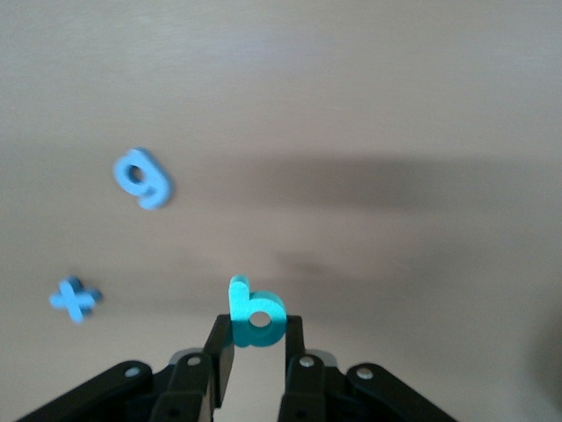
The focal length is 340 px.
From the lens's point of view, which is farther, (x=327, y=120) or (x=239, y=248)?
(x=239, y=248)

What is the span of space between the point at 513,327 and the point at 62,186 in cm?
30.8

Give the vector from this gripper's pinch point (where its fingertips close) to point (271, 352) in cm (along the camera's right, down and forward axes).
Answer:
(0.3, 4.0, 7.7)

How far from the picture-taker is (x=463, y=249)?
8.40 inches

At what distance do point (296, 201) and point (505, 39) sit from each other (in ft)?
0.46

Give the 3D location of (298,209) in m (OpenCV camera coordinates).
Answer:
(0.009, -0.002, 0.208)

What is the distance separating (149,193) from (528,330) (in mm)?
264

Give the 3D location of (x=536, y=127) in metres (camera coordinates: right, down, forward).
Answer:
(0.143, -0.048, 0.190)

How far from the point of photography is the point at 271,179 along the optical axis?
0.20 metres

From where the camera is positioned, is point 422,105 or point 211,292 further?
point 211,292

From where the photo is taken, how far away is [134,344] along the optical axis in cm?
24.0

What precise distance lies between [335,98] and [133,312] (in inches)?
7.56

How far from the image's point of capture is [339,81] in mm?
185

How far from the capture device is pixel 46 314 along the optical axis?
0.768ft

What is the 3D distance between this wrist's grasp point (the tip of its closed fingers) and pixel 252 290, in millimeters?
63

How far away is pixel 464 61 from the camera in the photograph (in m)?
0.18

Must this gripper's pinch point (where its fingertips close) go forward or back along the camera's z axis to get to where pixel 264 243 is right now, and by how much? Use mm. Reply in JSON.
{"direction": "forward", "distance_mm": 51}

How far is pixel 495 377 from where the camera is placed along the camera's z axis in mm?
243

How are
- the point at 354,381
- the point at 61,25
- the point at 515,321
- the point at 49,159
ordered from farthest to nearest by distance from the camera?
the point at 515,321, the point at 49,159, the point at 61,25, the point at 354,381

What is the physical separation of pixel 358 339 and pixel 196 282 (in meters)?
0.12

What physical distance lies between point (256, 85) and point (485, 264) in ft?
0.59

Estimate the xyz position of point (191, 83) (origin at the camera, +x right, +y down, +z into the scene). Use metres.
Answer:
(-0.050, -0.071, 0.187)

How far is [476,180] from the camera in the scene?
7.86 inches

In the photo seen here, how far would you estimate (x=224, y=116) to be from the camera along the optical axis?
7.56 inches

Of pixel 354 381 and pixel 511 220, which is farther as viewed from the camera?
pixel 511 220

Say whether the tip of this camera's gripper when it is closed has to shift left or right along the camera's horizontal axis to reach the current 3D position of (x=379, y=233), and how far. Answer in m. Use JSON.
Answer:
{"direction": "right", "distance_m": 0.071}

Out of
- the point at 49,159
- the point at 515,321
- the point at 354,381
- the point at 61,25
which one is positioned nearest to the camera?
the point at 354,381
